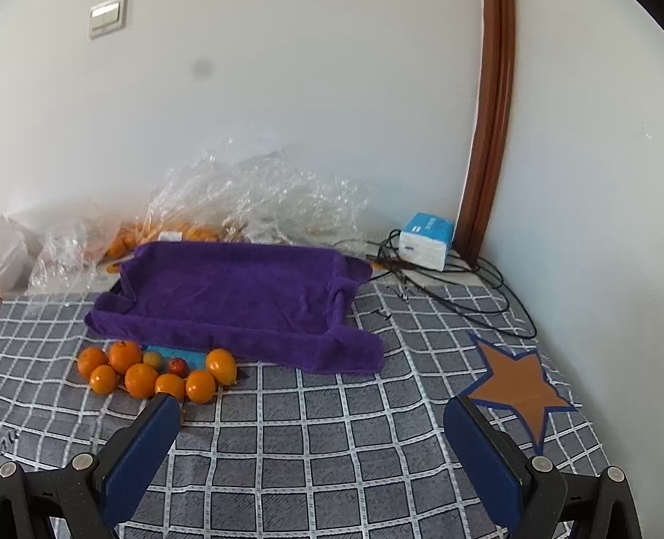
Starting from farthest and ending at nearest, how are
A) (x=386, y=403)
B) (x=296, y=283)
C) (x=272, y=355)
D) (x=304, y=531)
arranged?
(x=296, y=283)
(x=272, y=355)
(x=386, y=403)
(x=304, y=531)

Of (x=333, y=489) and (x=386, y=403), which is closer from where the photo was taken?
(x=333, y=489)

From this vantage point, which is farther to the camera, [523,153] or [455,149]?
[455,149]

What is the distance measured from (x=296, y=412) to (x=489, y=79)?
70.5cm

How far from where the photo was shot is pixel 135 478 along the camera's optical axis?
0.06m

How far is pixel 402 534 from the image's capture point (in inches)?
6.97

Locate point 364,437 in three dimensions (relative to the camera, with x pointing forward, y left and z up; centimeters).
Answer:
(26.2, -3.3, -15.7)

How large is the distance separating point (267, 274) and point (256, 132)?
0.29 meters

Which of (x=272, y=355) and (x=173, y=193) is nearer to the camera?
(x=272, y=355)

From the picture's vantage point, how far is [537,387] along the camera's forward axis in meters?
0.32

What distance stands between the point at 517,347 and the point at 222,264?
0.48 metres

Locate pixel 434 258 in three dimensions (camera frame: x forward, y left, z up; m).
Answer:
(0.537, -0.184, 0.023)

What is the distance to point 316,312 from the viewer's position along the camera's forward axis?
0.41m

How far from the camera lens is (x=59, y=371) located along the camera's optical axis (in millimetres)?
258

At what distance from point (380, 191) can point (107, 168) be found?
59.6cm

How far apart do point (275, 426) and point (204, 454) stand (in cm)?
7.3

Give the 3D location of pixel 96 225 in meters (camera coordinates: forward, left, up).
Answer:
(0.481, 0.459, 0.102)

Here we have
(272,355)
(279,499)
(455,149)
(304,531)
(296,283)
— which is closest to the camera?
(304,531)

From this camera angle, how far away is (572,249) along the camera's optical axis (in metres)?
0.40

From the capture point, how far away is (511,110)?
51.5 centimetres

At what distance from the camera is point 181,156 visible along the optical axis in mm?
544

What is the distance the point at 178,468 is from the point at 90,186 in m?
0.63

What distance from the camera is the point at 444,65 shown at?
52.4cm
